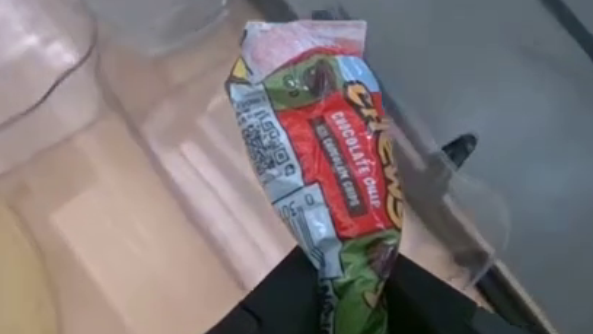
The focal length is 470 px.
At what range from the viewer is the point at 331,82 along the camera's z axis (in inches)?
3.70

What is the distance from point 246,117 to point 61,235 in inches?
11.98

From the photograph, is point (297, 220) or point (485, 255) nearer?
point (297, 220)

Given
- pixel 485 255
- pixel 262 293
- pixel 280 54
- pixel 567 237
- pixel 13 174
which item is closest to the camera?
pixel 262 293

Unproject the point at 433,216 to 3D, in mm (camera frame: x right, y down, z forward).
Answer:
(116, 42, 399)

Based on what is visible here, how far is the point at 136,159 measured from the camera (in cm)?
37.0

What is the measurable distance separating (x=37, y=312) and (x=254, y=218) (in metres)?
0.172

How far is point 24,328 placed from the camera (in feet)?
1.051

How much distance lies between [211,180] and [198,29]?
0.410ft

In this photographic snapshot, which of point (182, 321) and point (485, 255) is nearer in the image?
point (182, 321)

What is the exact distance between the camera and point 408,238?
39.9 centimetres

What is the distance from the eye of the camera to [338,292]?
8.3 cm

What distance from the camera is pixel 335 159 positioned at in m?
0.089

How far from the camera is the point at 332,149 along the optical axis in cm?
9.0

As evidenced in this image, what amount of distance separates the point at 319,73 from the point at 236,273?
0.962 ft

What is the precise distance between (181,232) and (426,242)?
20.4cm

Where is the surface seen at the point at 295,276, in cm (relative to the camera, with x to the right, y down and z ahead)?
(0.0, 2.0, 8.4)

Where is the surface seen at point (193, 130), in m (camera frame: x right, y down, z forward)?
(-0.085, -0.030, 0.385)

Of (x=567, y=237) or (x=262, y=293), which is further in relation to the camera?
(x=567, y=237)

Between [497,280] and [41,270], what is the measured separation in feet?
1.186

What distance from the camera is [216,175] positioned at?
38.0cm

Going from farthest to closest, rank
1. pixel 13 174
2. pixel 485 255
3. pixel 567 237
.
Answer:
1. pixel 567 237
2. pixel 485 255
3. pixel 13 174

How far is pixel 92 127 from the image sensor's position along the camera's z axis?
1.209 feet
